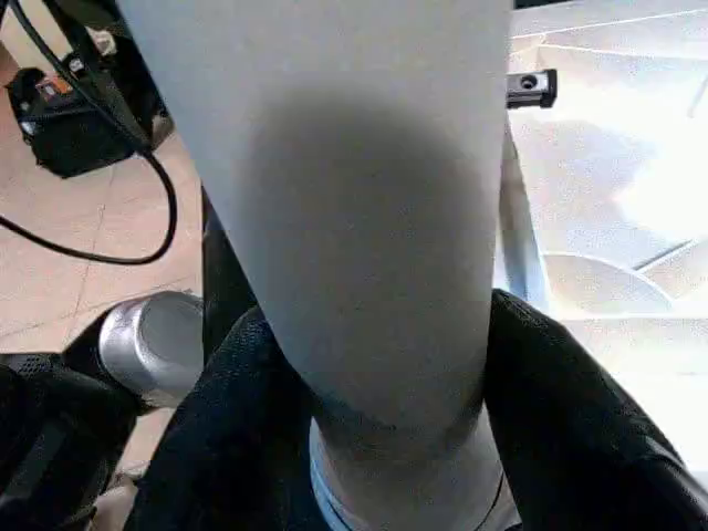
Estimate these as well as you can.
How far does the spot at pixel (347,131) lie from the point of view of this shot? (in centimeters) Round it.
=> 5cm.
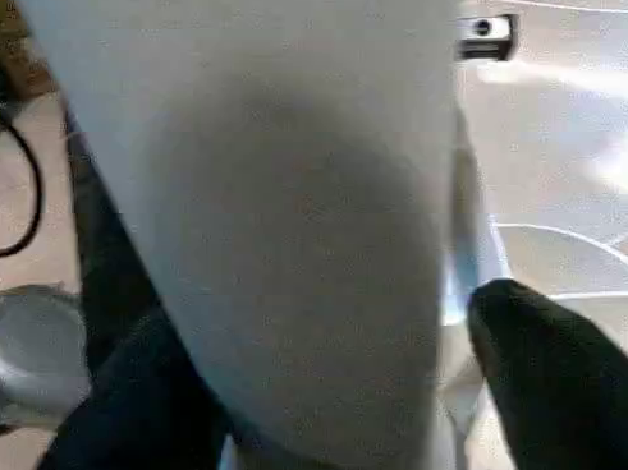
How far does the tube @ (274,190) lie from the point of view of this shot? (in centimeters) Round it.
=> 6cm.
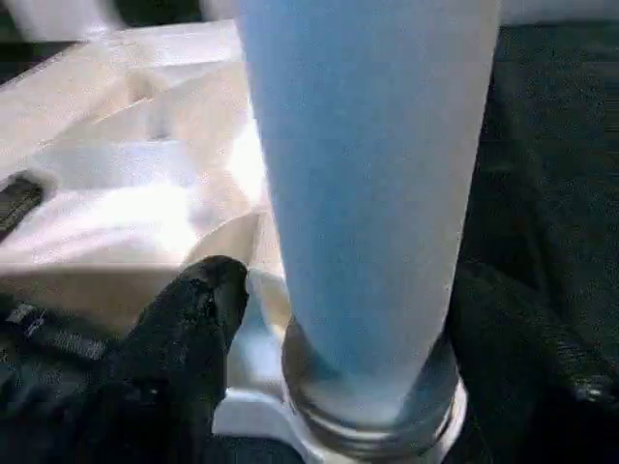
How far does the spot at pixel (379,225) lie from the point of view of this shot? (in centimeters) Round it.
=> 6cm.
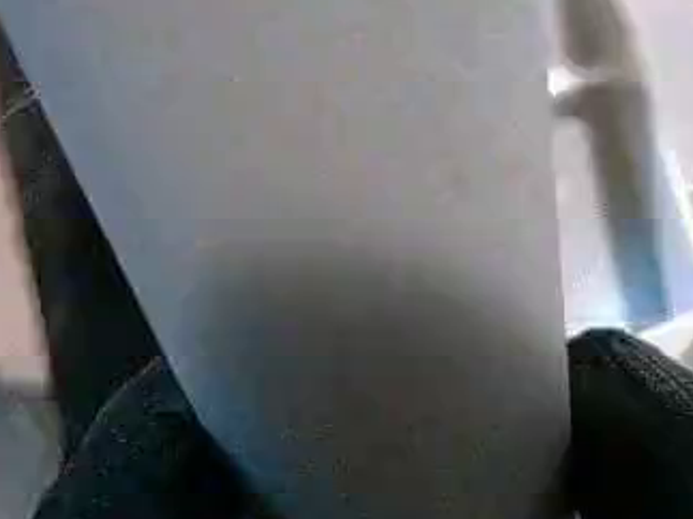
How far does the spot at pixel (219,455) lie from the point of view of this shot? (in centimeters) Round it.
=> 8cm.
